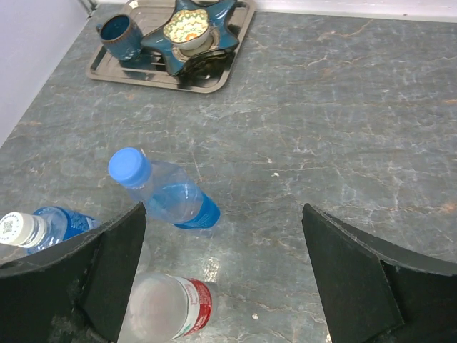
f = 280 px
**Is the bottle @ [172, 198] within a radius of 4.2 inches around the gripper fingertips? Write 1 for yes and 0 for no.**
0

